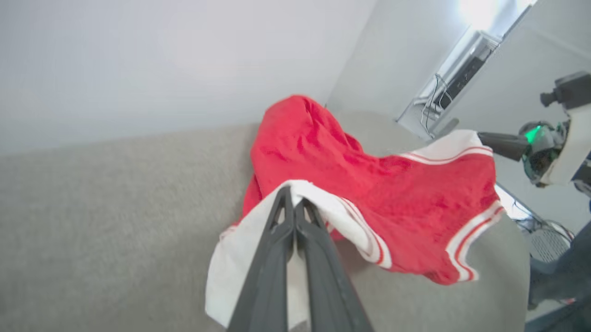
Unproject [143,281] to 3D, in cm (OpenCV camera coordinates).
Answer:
(-12.1, 10.0, 18.0)

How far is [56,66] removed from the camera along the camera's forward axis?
10.27 inches

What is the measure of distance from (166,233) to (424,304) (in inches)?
11.03

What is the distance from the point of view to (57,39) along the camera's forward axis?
0.246m

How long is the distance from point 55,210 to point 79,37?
0.205m

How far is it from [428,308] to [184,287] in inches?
9.83

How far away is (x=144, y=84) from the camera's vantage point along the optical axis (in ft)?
1.106

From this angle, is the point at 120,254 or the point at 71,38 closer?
the point at 120,254

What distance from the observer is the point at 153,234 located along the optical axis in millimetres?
209

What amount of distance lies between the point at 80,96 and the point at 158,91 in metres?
0.097

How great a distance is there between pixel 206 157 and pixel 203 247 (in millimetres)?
125

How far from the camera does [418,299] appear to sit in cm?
24.3

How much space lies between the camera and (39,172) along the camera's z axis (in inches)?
8.66

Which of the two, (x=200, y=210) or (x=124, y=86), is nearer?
(x=200, y=210)

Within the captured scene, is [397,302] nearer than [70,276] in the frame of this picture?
No

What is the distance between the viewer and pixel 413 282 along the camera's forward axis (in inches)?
10.01

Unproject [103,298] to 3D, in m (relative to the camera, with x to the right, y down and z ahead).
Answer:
(-0.143, 0.106, 0.164)

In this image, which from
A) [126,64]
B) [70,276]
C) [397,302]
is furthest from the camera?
[126,64]

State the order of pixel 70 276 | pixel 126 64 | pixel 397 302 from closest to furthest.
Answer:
1. pixel 70 276
2. pixel 397 302
3. pixel 126 64

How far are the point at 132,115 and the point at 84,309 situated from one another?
28.6cm

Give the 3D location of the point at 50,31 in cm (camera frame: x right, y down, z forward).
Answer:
(-27.2, -14.3, 23.8)

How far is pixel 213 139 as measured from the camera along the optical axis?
0.332 metres

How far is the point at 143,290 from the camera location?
0.175 metres
